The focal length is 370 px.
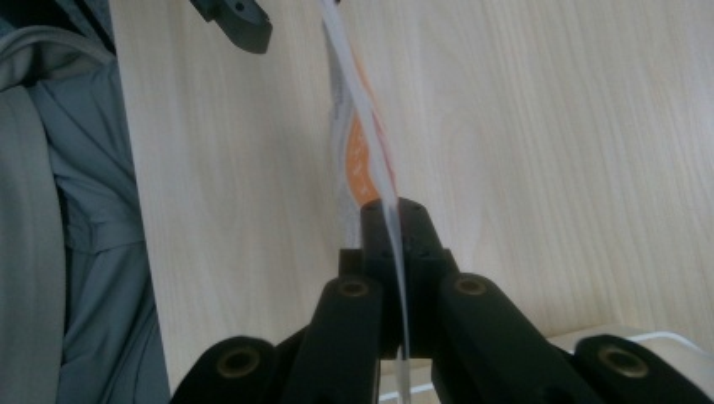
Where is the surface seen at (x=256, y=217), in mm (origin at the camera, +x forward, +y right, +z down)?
(282, -77, 13)

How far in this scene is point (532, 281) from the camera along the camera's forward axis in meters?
0.283

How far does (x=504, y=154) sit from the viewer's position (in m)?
0.288

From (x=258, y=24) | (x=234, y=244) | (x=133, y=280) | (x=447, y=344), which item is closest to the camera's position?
(x=447, y=344)

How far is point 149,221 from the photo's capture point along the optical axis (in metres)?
0.281

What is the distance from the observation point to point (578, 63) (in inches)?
11.53

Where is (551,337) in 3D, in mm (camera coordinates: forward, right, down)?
(281, 151, 105)

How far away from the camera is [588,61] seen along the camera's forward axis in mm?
293

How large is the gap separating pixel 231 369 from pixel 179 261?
0.254 meters

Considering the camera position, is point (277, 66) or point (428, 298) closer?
point (428, 298)

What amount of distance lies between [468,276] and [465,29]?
0.897 ft

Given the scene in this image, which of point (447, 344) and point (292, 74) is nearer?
point (447, 344)

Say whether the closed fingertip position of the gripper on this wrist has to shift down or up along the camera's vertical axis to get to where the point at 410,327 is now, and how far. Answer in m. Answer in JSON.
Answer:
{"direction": "down", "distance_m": 0.021}

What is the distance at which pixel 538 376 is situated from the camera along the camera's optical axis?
50 mm

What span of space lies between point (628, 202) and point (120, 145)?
440mm

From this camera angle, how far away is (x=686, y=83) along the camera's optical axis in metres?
0.294

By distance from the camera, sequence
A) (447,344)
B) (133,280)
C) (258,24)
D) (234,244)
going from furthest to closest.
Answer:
(133,280)
(234,244)
(258,24)
(447,344)

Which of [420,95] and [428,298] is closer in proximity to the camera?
[428,298]

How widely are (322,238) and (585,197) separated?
0.209 metres

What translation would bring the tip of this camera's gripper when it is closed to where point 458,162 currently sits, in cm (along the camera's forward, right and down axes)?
(17.5, 7.2, -3.7)

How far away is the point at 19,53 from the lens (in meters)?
0.345

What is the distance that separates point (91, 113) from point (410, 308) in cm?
37.3

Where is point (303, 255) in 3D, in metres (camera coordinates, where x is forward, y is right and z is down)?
(0.282, -0.040, 0.041)

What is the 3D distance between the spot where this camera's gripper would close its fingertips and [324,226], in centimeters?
17.4

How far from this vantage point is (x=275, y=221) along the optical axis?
0.282 m

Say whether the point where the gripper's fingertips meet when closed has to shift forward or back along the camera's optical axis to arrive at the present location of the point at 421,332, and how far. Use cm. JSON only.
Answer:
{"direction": "back", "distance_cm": 3.2}

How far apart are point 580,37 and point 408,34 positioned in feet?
0.458
